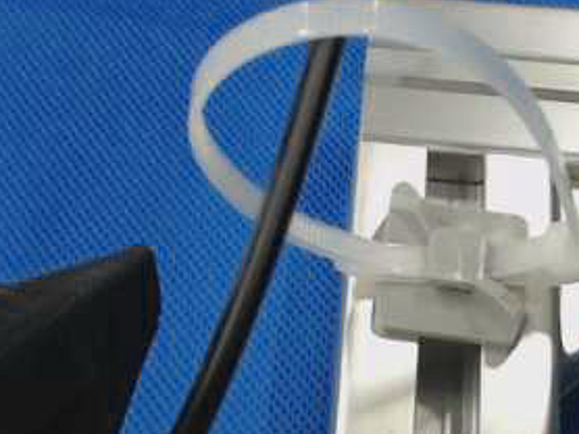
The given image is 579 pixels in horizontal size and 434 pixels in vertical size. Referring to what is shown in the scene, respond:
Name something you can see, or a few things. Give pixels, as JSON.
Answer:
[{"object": "wire", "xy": [307, 149]}]

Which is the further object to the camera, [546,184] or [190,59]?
[190,59]

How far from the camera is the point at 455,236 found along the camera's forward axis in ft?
0.585

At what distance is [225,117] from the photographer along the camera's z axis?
0.232m

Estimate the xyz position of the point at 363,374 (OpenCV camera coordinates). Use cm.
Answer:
(1.0, 2.0, 17.6)

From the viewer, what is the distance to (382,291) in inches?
6.99

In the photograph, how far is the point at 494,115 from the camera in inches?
7.70

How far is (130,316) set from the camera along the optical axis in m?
0.146

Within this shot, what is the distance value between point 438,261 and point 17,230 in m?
0.077

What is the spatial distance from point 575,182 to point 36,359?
0.101 meters

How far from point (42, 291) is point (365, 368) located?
0.188 ft

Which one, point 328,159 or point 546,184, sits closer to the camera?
point 546,184

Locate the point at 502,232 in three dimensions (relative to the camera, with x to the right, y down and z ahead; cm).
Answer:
(2.9, 0.2, 18.2)

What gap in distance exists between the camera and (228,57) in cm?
14.0

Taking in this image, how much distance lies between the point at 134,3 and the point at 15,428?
0.468 feet

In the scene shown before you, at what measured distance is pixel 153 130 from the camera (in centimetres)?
23.1

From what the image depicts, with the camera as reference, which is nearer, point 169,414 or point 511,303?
point 511,303

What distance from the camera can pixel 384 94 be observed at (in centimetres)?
19.8
